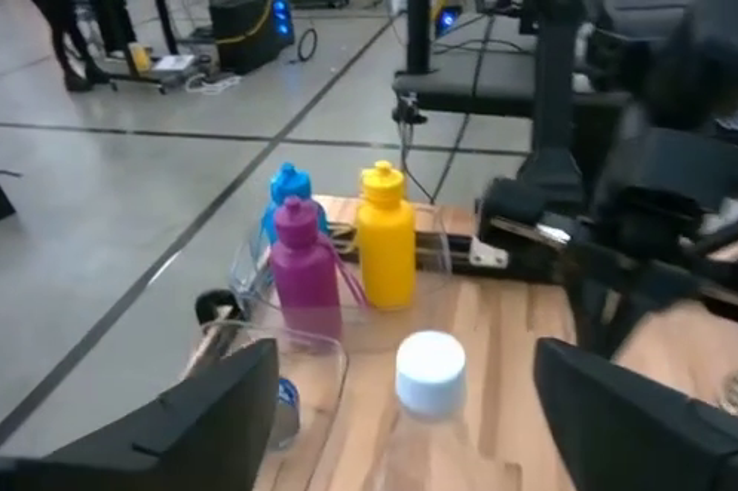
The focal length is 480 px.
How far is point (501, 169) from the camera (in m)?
2.662
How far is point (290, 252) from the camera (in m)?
0.517
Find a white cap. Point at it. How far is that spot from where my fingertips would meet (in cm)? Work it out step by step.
Where the fingertips would meet: at (410, 355), depth ~ 11.0 cm
White cap: at (428, 408), depth ~ 20.5 cm
Forward = object depth - fingertip depth = 20.5 - 11.0 = 9.5 cm
Right of the fingertips ~ 1.6 cm
Down from the fingertips ~ 4.0 cm
Straight-line distance = sqrt(forward**2 + right**2 + down**2) = sqrt(9.5**2 + 1.6**2 + 4.0**2) = 10.4 cm
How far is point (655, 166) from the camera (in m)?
0.243
